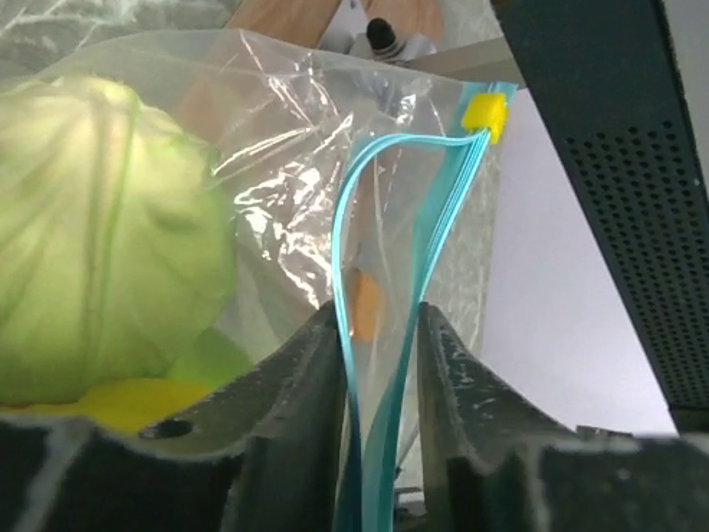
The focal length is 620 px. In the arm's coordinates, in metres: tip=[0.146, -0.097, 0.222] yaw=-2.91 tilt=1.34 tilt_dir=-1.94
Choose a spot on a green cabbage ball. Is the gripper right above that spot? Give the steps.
Green cabbage ball: pixel (55, 237)
Going straight down, the gripper lands at: (38, 299)
Gap right in the image ≈ 0.004 m
Gap up in the image ≈ 0.020 m
Image right, in the arm's axes = (cos(yaw), sin(yaw)) = (cos(-2.91), sin(-2.91)) = (-0.973, -0.230)
Image up, in the arm's axes = (-sin(yaw), cos(yaw)) = (0.230, -0.973)
Move = gap right × image right + gap up × image up = 0.004 × (-0.973, -0.230) + 0.020 × (0.230, -0.973) = (0.001, -0.020) m
Target = tip + move = (0.146, -0.097) + (0.001, -0.020) = (0.147, -0.117) m
Length of the move = √(0.001² + (-0.020)²) = 0.02002 m
Lined up (within 0.02 m)? 0.02002 ≥ 0.02, so no
